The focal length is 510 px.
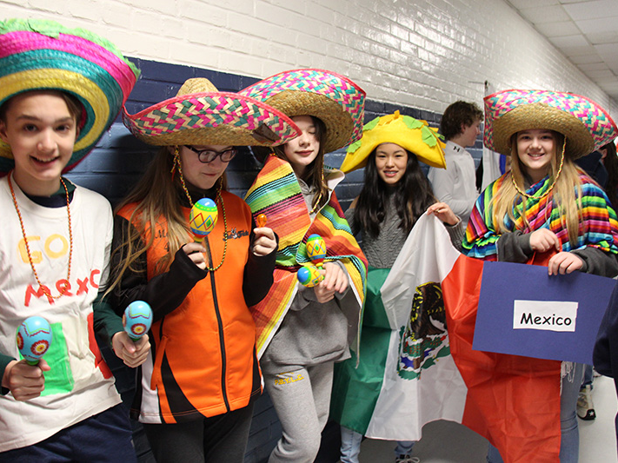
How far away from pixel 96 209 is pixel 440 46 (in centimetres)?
362

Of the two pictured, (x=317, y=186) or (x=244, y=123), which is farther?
(x=317, y=186)

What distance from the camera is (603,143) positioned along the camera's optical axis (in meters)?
2.27

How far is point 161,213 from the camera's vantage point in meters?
1.63

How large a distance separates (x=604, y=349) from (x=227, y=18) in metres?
1.96

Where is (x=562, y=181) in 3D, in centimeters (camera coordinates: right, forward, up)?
(108, 217, 21)

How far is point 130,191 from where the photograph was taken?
1.72m

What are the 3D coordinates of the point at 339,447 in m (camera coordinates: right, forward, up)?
(0.18, 2.98, -1.26)

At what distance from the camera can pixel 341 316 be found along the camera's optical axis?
2.12 meters

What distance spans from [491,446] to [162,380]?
5.40 feet

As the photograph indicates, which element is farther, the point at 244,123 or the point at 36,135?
the point at 244,123

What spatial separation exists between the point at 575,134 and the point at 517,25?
16.0 ft

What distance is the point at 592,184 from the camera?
2.14m

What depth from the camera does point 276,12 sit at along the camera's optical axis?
259cm

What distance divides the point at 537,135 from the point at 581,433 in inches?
81.5

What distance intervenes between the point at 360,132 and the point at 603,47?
798 cm

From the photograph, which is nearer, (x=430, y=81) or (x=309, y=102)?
(x=309, y=102)

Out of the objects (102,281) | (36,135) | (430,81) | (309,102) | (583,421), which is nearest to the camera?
(36,135)

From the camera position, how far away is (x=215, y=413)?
1.64m

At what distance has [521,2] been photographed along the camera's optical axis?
19.5ft

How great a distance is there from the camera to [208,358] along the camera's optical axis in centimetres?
162

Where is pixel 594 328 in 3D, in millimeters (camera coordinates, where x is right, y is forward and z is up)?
(1130, 2008, -386)

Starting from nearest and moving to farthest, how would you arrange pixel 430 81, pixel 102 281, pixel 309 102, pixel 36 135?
pixel 36 135
pixel 102 281
pixel 309 102
pixel 430 81
